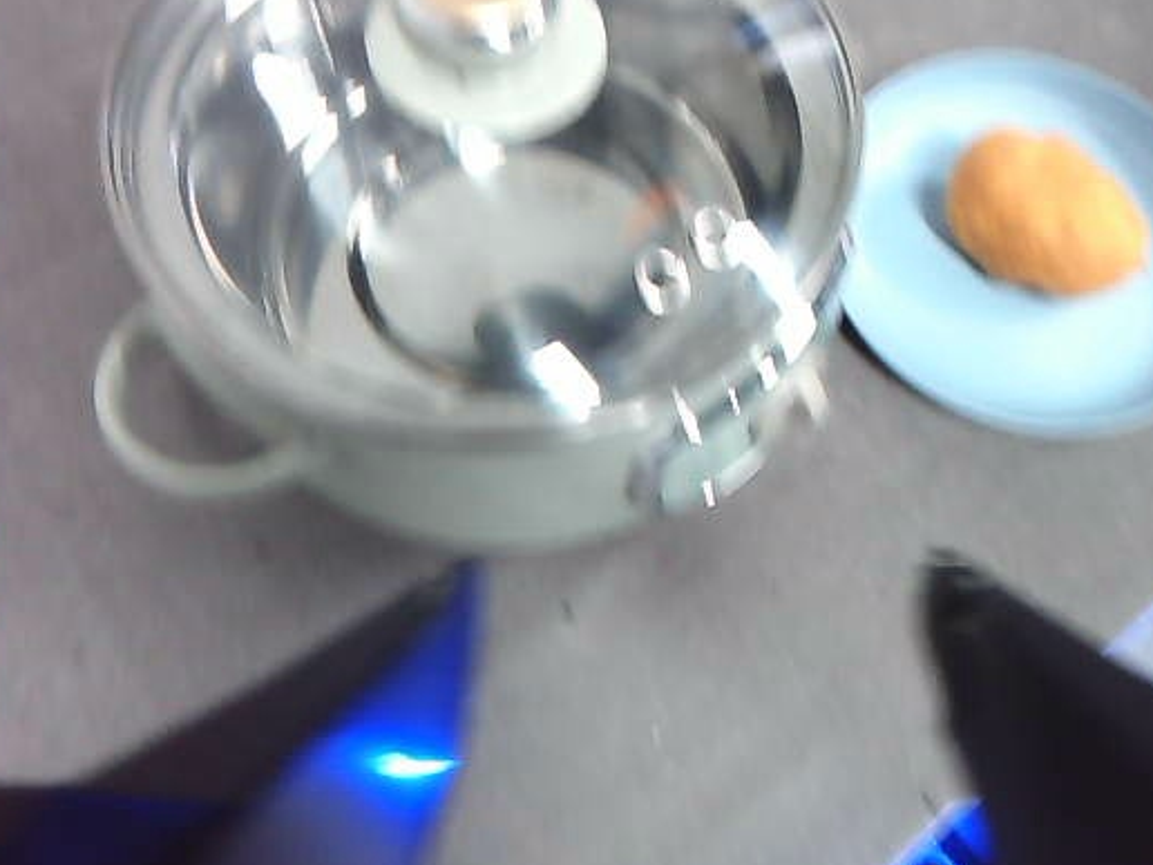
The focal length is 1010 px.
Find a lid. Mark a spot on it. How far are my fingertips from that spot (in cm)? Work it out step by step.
Where the fingertips would meet: at (701, 586), depth ≈ 13.3 cm
Lid: at (486, 132), depth ≈ 29.7 cm
Ahead = object depth − fingertip depth = 29.7 − 13.3 = 16.4 cm
Right of the fingertips ≈ -6.3 cm
Down from the fingertips ≈ -9.9 cm
Distance = √(ahead² + right² + down²) = √(16.4² + (-6.3)² + (-9.9)²) = 20.2 cm
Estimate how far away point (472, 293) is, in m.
0.404
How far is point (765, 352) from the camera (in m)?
0.319
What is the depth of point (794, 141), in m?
0.362
